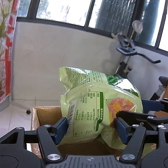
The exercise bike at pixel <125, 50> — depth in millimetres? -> 1094 mm.
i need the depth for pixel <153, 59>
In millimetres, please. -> 1198 mm.
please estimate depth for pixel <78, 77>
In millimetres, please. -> 149 mm.
